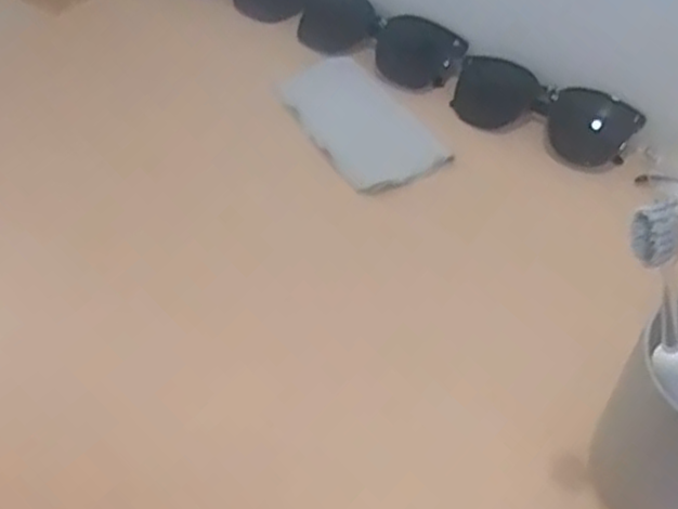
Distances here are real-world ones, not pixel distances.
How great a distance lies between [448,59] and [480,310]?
0.199m

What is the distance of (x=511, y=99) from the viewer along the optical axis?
562 millimetres

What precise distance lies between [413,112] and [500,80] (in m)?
0.069

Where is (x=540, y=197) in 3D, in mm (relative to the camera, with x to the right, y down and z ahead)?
(142, -40, 536)

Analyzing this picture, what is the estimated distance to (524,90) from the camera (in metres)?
0.559

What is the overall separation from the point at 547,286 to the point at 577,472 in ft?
0.562

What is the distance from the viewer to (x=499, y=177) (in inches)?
21.27

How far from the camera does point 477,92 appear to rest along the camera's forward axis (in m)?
0.576

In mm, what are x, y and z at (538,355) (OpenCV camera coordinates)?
(142, 72, 543)

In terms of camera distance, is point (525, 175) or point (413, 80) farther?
point (413, 80)

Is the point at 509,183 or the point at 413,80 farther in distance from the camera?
the point at 413,80

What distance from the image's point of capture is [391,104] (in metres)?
0.580

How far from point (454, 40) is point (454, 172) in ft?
0.400

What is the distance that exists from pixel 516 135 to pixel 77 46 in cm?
34.7

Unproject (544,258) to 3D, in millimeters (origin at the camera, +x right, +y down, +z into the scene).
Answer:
(144, 3, 535)

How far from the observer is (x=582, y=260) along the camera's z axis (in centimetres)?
53.6

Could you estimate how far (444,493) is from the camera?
0.545 m

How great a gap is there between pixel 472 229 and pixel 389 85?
0.143 m

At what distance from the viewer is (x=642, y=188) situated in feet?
1.754

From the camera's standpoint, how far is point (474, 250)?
1.746 ft

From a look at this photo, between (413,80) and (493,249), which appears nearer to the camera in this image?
(493,249)
